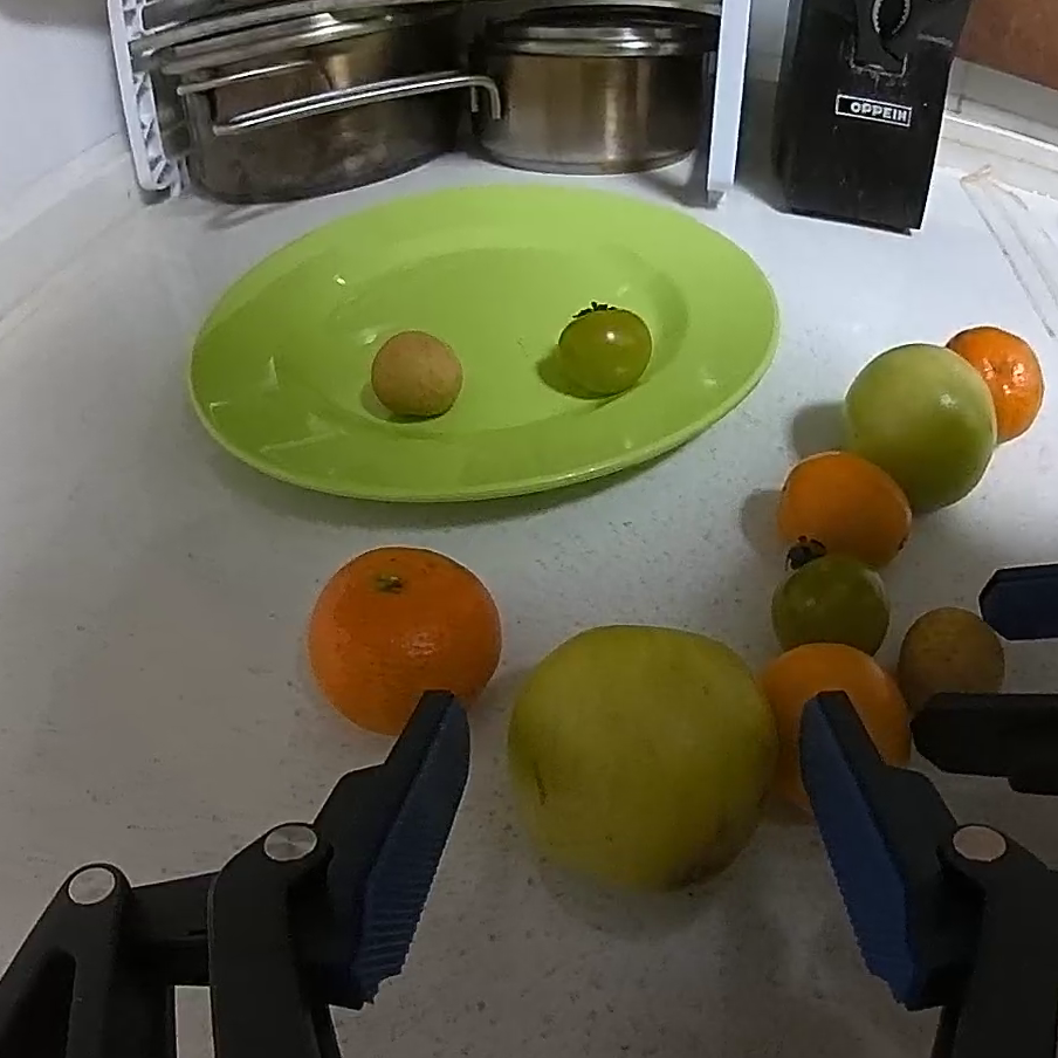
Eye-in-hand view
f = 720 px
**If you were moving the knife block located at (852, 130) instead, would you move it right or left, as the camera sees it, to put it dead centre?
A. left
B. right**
A. left

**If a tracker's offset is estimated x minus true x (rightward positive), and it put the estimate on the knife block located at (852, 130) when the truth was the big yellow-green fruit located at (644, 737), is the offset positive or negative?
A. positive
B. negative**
A. positive

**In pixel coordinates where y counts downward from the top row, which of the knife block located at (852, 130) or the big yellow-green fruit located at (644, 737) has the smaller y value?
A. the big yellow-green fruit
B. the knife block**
B. the knife block

